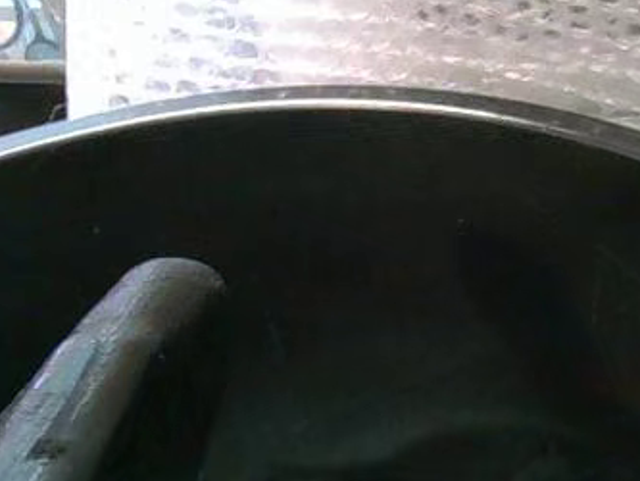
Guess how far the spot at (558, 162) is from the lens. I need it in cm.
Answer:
It's 18.2 cm away.
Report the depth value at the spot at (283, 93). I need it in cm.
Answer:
20.8 cm or so.
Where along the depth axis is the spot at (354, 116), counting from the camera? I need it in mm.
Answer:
201 mm, roughly.
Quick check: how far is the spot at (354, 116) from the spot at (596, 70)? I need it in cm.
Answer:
6.2 cm or so.
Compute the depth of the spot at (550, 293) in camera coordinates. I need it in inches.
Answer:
The depth is 8.2 in.
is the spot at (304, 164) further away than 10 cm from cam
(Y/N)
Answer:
Y.
